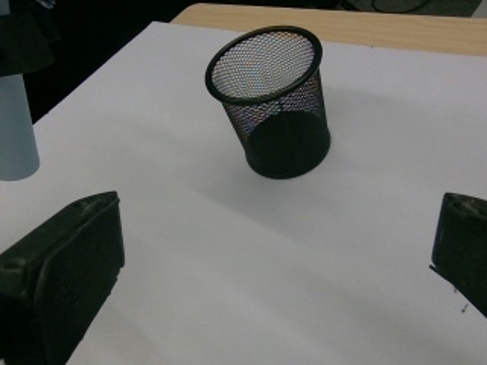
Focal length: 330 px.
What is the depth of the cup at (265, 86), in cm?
27.8
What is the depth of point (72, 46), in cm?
115.6
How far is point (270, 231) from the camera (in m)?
0.272
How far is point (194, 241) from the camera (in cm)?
28.9
